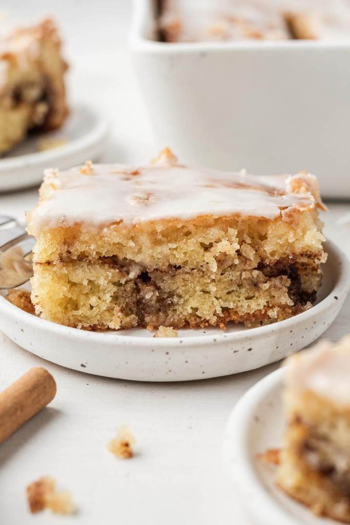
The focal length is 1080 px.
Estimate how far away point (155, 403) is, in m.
0.314
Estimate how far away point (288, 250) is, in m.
0.340
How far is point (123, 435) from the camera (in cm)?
29.9
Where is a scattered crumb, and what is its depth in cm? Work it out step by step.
Pixel: (48, 497)
Edges: (26, 487), (73, 507)
Size in pixels = sqrt((73 - 26)**2 + (507 - 487)**2) = 51 px
Physical size ~ 1.3 cm
Depth = focal length * physical size / size in pixels = 1080 * 1.3 / 51 = 27.5 cm
